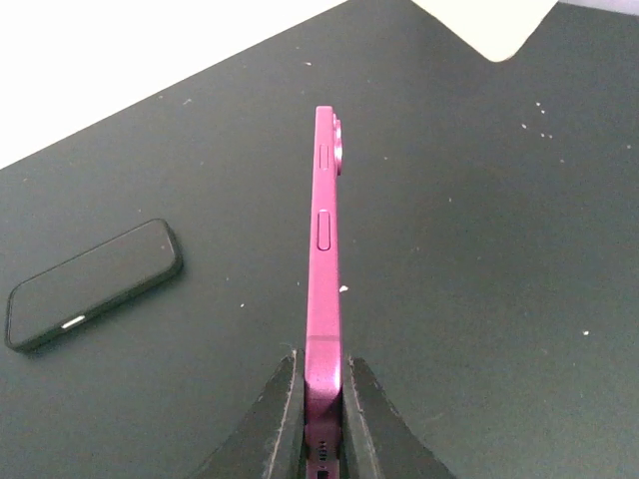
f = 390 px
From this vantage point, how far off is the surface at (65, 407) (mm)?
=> 277 mm
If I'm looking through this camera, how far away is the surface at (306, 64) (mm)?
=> 552 mm
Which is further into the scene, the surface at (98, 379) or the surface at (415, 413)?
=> the surface at (98, 379)
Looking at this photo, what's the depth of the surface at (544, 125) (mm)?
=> 373 mm
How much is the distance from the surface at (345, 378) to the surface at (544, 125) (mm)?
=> 387 mm
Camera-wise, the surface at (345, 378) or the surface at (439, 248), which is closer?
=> the surface at (345, 378)
